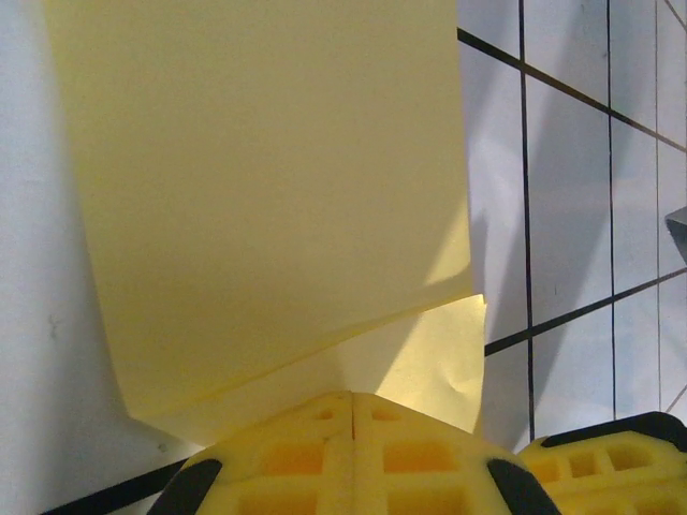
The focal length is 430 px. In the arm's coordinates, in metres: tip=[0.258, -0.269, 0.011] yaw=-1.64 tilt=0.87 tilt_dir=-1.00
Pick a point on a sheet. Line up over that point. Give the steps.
Sheet: pixel (268, 193)
Spot straight below the gripper: (335, 410)
Gap right in the image: about -0.017 m
Gap up in the image: about 0.047 m
Image right, in the arm's axes = (cos(yaw), sin(yaw)) = (cos(-1.64), sin(-1.64)) = (-0.069, -0.998)
Image up, in the arm's axes = (-sin(yaw), cos(yaw)) = (0.998, -0.069)
Move = gap right * image right + gap up * image up = -0.017 * (-0.069, -0.998) + 0.047 * (0.998, -0.069) = (0.048, 0.014) m
Target = tip + move = (0.258, -0.269) + (0.048, 0.014) = (0.306, -0.255) m
Length of the move = sqrt(0.048^2 + 0.014^2) = 0.050 m
Already lined up (within 0.02 m)? 0.050 >= 0.02, so no
